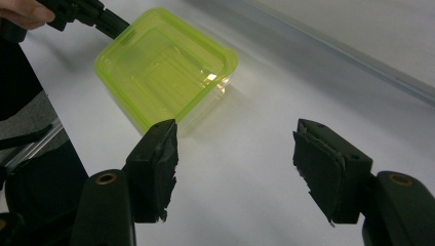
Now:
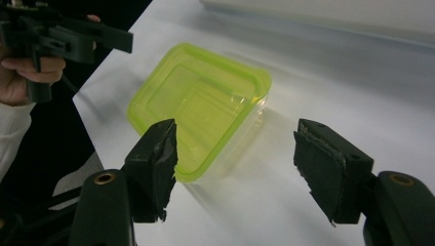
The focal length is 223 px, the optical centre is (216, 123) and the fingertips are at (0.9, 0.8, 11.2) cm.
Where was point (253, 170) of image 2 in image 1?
[211, 135]
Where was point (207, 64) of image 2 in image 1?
[182, 34]
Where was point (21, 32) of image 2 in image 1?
out of view
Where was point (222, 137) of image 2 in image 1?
[188, 104]
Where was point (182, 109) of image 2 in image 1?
[150, 71]
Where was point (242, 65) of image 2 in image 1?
[216, 43]
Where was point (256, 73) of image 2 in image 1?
[227, 53]
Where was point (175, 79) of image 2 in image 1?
[148, 41]
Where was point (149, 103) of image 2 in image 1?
[119, 60]
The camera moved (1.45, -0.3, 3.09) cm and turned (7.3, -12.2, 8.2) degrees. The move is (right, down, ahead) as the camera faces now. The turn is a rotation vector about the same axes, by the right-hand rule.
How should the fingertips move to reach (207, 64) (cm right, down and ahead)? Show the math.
Match in image 1: (182, 34)
Lens distortion: small
Without the rotation = (182, 34) rotated by (-7.3, 12.2, -8.2) degrees = (220, 69)
Disparity in x = 220 - 207 = 13 px
Pixels from centre = 220 - 216 = 4 px
Depth = (focal length * move right - pixels from centre * move ahead) / disparity = (223 * 1.45 - 4 * 3.09) / 13 = (323.35 - 12.36) / 13 = 310.99 / 13 = 23.9 cm
Right of the camera = (x - centre x) * depth / focal length = (207 - 216) * 23.9 / 223 = -1.0 cm
Down from the camera = (y - centre y) * depth / focal length = (64 - 123) * 23.9 / 223 = -6.3 cm
Offset = (right, down, depth) - fingertips = (-1.0, -6.3, 23.9) - (0.9, 0.8, 11.2) = (-1.9, -7.1, 12.7) cm
Would the fingertips close on that exact spot? no
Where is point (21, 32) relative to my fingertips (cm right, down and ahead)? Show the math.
Match in image 1: out of view, so can't triangulate
Depth ~ 20.9 cm
Right of the camera ~ -18.5 cm
Down from the camera ~ -8.6 cm
Offset = (right, down, depth) - fingertips = (-18.5, -8.6, 20.9) - (0.9, 0.8, 11.2) = (-19.4, -9.4, 9.7) cm
Would the fingertips close on that exact spot? no
